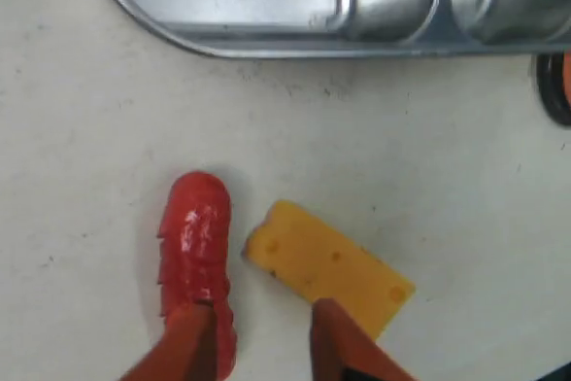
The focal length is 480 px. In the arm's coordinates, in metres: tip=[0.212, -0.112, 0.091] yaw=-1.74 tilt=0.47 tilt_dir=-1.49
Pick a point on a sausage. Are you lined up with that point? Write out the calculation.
Sausage: pixel (197, 242)
Where the gripper would land: (176, 249)
Error right in the picture ≈ 0.008 m
Error up in the picture ≈ 0.003 m
Picture right, in the arm's axes = (cos(yaw), sin(yaw)) = (cos(-1.74), sin(-1.74)) = (-0.168, -0.986)
Picture up, in the arm's axes = (-sin(yaw), cos(yaw)) = (0.986, -0.168)
Move = error right · picture right + error up · picture up = 0.008 · (-0.168, -0.986) + 0.003 · (0.986, -0.168) = (0.002, -0.008) m
New position = tip + move = (0.212, -0.112) + (0.002, -0.008) = (0.214, -0.120) m
Distance to move = √(0.002² + (-0.008)²) = 0.008 m
Lined up (within 0.02 m)? 0.008 < 0.02, so yes
